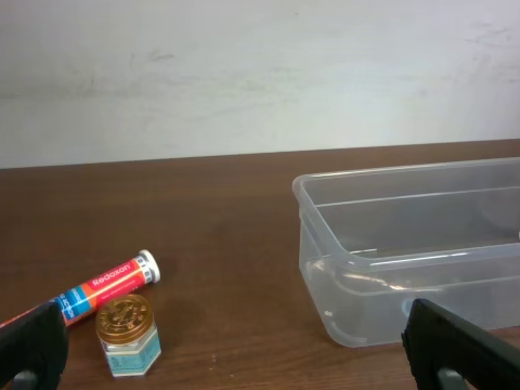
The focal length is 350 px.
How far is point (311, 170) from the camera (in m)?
0.568
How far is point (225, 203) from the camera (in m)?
0.485
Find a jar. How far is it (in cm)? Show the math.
Position in the image: (126, 326)
Edge pixels: (101, 344), (156, 329)
Size in the image = √((156 − 101)² + (344 − 329)²) = 57 px
True size ≈ 3.9 cm
Distance = focal length × true size ÷ size in the image = 350 × 3.9 ÷ 57 = 23.9 cm
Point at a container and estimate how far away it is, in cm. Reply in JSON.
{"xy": [410, 228], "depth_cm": 37.5}
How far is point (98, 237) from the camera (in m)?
0.420
